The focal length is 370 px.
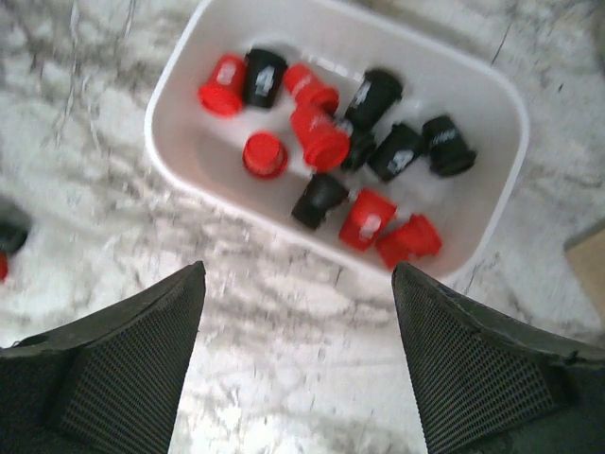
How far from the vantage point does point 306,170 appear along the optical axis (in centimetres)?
30.7

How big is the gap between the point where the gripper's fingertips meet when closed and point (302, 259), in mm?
157

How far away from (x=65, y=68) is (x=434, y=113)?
319 mm

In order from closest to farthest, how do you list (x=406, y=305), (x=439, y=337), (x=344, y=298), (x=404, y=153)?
1. (x=439, y=337)
2. (x=406, y=305)
3. (x=404, y=153)
4. (x=344, y=298)

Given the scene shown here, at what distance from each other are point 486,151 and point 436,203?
0.054m

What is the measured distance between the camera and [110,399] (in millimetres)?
75

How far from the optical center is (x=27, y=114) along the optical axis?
0.317m

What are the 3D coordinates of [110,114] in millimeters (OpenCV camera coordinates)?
(-167, -98, 316)

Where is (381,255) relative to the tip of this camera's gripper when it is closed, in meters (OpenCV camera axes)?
(0.064, 0.003, 0.135)

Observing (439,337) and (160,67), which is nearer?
(439,337)

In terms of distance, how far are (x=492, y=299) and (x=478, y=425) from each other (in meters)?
0.252

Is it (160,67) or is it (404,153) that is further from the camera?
(160,67)

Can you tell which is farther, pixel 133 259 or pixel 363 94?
pixel 133 259

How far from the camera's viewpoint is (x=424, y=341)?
0.112 meters

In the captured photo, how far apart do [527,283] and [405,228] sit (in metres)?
0.119

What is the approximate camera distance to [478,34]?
0.319 metres

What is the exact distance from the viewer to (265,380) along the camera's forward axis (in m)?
0.298

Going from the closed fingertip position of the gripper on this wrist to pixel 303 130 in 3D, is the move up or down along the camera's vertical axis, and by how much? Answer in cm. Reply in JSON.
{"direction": "up", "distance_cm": 8.7}

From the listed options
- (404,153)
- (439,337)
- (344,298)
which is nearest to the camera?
(439,337)

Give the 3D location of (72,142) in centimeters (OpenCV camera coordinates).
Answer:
(-19.9, -7.4, 31.5)

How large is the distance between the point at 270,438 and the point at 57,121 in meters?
0.321

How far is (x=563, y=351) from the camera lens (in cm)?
6.4

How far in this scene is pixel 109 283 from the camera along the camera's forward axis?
0.305 metres

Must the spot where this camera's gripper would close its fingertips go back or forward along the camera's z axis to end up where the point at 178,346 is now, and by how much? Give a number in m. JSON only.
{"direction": "back", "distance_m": 0.034}

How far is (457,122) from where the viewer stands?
0.987 ft

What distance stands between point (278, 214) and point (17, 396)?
256 millimetres

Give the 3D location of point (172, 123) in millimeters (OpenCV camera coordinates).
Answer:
(-98, -78, 275)
